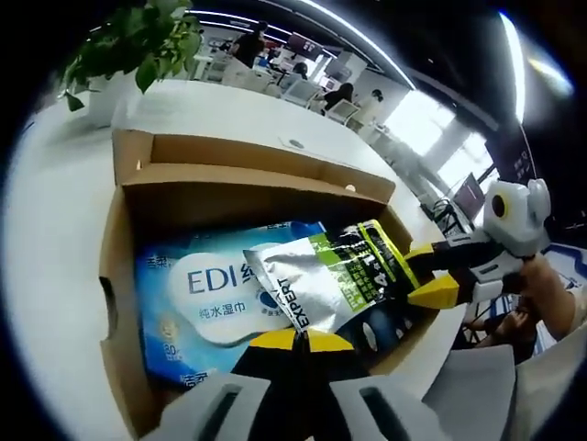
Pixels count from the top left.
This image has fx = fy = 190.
Operator: Where in the image can you see the silver pouch?
Robot: [321, 280]
